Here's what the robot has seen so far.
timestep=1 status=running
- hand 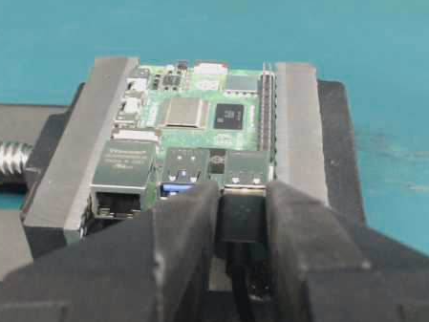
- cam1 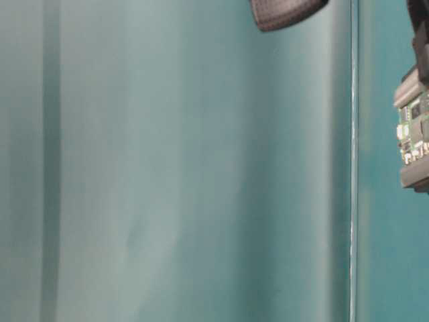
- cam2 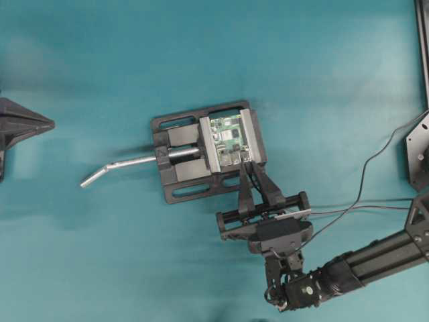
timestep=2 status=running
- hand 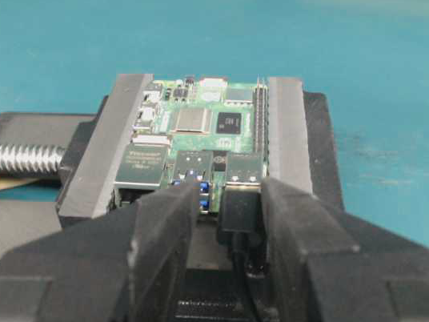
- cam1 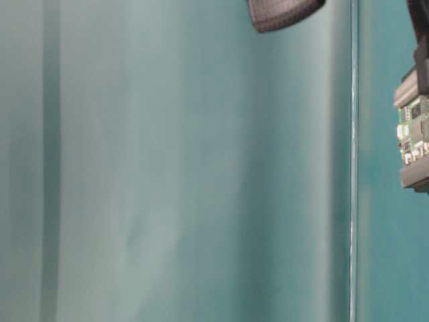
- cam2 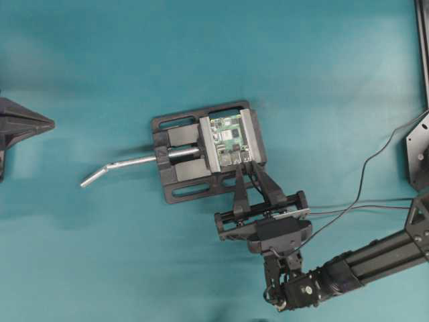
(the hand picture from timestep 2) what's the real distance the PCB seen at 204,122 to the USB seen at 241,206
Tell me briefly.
Close to 1.5 inches.

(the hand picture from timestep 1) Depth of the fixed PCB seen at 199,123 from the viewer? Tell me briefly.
Somewhere near 7.2 inches.

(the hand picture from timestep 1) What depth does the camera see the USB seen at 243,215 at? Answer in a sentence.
Its depth is about 6.5 inches.

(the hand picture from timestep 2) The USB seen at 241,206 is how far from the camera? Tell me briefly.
About 6.6 inches.

